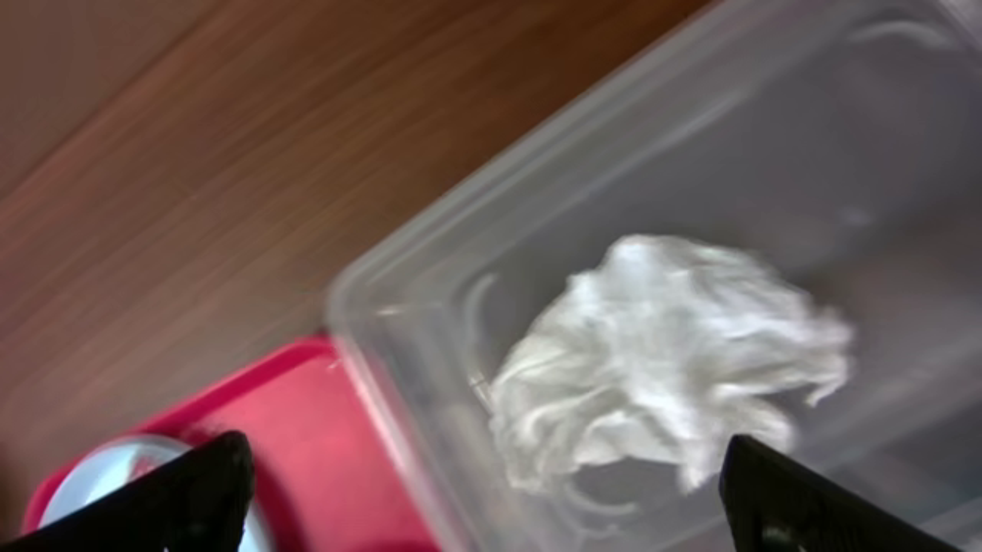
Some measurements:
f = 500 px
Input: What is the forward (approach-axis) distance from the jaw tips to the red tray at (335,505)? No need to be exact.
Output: 6 inches
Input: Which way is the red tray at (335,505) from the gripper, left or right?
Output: left
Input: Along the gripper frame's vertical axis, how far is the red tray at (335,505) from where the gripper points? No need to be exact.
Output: down: 7 inches
